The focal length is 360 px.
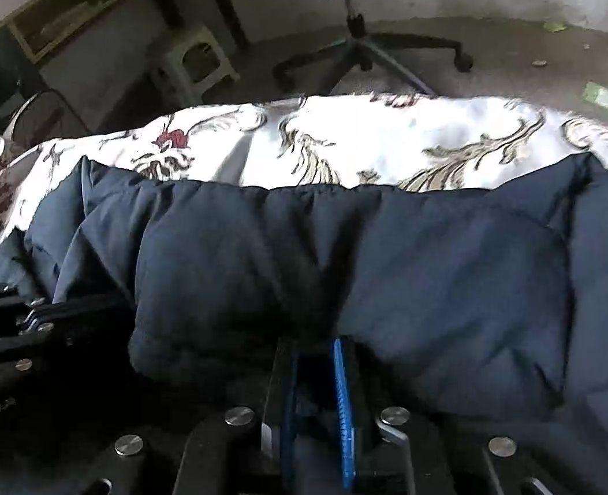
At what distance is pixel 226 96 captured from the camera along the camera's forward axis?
1298mm

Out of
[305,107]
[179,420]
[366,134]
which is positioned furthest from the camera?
[305,107]

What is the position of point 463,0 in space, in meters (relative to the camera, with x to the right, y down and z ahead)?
(0.693, -1.096, 1.170)

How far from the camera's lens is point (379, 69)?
3.591 feet

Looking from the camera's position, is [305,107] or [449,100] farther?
[305,107]

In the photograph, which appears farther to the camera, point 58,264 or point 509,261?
point 58,264

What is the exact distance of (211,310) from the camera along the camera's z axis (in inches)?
4.69

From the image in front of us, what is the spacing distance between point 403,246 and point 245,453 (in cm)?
7.5

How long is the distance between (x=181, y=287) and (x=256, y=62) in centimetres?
155.3

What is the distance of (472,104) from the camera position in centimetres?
21.5

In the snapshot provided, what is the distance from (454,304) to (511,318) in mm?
18

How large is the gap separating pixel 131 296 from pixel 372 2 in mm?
1654

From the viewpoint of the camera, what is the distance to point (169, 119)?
1.020 ft

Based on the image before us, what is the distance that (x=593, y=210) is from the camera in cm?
10.8

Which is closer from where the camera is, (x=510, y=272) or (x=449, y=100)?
(x=510, y=272)

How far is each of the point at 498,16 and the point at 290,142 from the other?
158.8 centimetres

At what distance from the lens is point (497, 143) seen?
185 millimetres

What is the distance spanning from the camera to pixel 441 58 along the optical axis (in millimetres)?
1065

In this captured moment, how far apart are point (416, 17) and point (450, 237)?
1.664 m

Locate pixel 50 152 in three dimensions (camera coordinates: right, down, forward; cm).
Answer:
(-35.2, -13.3, 38.9)

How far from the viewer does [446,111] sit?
21.7 cm

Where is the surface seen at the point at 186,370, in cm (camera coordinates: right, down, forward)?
(-4.3, 4.4, 11.9)

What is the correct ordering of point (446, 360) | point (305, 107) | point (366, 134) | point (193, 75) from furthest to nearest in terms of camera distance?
point (193, 75) → point (305, 107) → point (366, 134) → point (446, 360)
